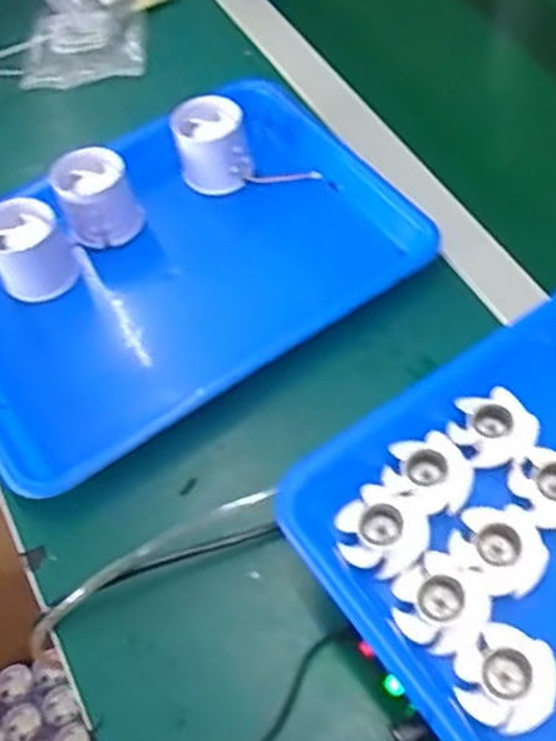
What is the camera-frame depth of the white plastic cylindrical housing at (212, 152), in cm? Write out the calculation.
Edge pixels: (200, 95), (226, 195)
Real span parallel to the image plane ≈ 8.2 cm
Span in the image = √((226 - 200)² + (195 - 95)²) = 103 px
Focal length ≈ 770 px
Depth = focal length × real span / span in the image = 770 × 8.2 / 103 = 61.3 cm
